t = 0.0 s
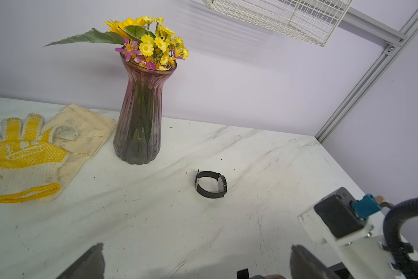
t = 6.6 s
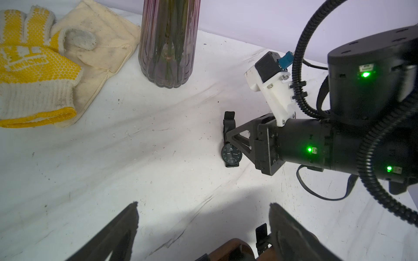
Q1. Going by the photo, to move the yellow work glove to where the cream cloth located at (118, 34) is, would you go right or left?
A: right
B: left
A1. A

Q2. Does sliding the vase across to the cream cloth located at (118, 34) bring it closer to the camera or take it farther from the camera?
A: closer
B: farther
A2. B

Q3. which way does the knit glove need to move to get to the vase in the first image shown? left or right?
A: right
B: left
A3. A

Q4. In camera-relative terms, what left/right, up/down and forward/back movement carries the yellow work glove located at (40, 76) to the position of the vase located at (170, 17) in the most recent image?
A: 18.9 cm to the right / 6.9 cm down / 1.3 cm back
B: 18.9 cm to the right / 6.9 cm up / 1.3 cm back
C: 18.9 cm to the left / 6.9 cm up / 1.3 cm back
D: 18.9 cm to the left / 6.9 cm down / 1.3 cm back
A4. B

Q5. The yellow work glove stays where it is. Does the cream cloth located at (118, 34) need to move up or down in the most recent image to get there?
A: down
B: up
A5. A

